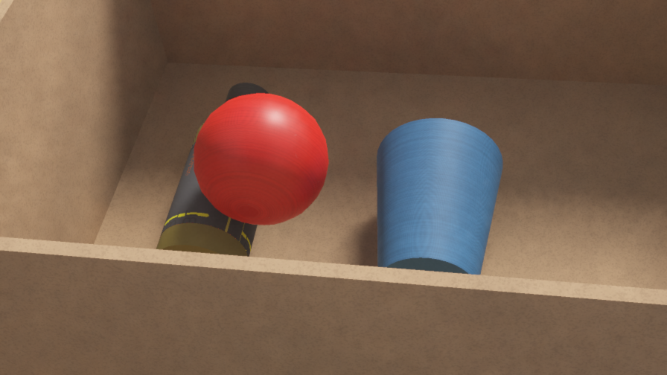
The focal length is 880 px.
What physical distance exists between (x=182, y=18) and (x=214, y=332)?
1.063 ft

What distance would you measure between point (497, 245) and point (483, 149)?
0.217 feet

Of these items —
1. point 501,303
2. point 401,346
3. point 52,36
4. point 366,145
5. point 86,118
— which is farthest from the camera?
point 366,145

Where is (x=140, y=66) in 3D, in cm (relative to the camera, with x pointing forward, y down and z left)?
(59.6, -8.2, 13.1)

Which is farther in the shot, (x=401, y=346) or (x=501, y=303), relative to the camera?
(x=401, y=346)

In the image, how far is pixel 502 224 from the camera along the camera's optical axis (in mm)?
527

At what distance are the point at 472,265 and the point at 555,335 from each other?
0.14m

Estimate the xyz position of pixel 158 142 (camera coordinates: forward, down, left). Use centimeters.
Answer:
(59.4, -3.1, 11.9)

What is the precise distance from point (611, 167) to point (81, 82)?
1.072 feet

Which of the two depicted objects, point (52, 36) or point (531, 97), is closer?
point (52, 36)

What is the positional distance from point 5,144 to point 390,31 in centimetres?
27.2

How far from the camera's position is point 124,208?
1.829 feet

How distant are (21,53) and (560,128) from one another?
0.34 metres

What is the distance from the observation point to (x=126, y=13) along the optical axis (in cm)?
56.8

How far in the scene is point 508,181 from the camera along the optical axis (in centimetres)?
54.9

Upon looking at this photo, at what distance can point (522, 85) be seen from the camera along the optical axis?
605 millimetres

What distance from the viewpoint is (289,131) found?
0.44 metres

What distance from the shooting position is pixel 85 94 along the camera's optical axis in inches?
20.27

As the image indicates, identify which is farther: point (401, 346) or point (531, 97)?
point (531, 97)

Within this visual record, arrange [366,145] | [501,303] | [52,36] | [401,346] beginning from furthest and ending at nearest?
[366,145]
[52,36]
[401,346]
[501,303]

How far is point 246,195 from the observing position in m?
0.44

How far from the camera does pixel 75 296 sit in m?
0.34

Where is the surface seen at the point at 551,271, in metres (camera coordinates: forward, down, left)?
(0.502, 0.048, -0.125)
